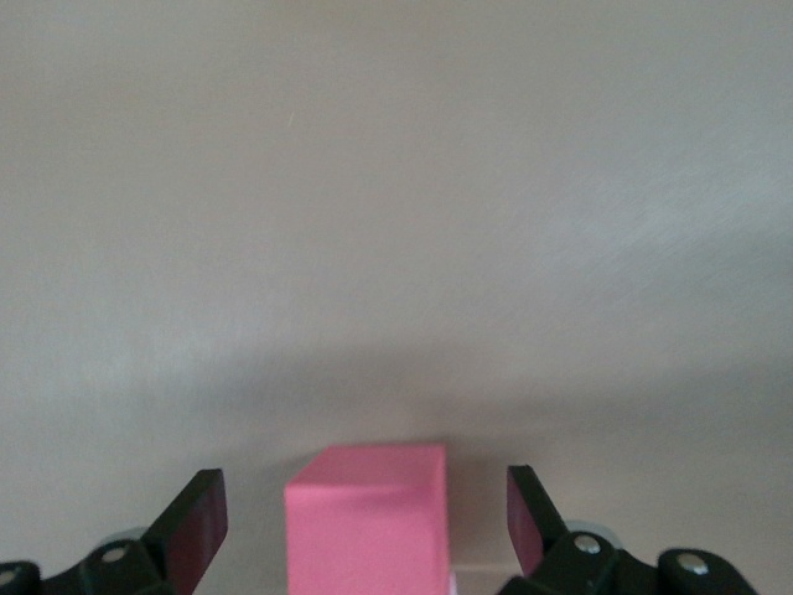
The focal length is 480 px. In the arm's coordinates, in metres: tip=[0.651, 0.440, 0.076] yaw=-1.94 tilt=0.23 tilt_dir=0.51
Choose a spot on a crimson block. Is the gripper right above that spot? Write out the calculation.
Crimson block: pixel (368, 518)
Where the gripper would land: (403, 424)
Error right in the picture ≈ -0.003 m
Error up in the picture ≈ -0.020 m
Picture right, in the arm's axes = (cos(yaw), sin(yaw)) = (cos(-1.94), sin(-1.94)) = (-0.361, -0.933)
Picture up, in the arm's axes = (-sin(yaw), cos(yaw)) = (0.933, -0.361)
Move = error right × picture right + error up × picture up = -0.003 × (-0.361, -0.933) + (-0.020) × (0.933, -0.361) = (-0.018, 0.010) m
New position = tip + move = (0.651, 0.440) + (-0.018, 0.010) = (0.633, 0.450) m
Length of the move = √((-0.018)² + 0.010²) = 0.021 m
Lined up (within 0.02 m)? 0.021 ≥ 0.02, so no
